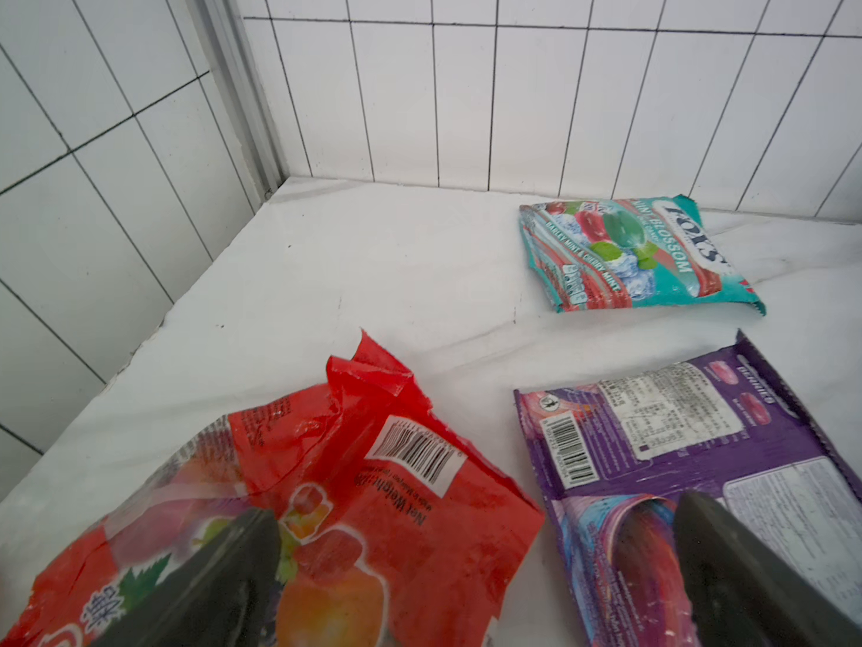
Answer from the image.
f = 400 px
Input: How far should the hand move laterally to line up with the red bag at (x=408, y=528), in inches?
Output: left: 0.7 in
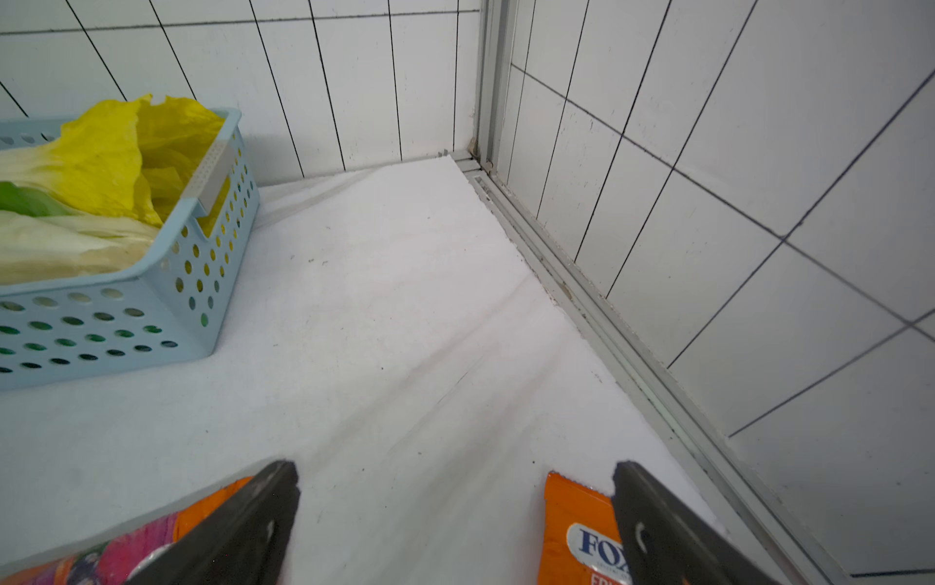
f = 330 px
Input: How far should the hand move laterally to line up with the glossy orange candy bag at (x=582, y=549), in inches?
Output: right: 2.3 in
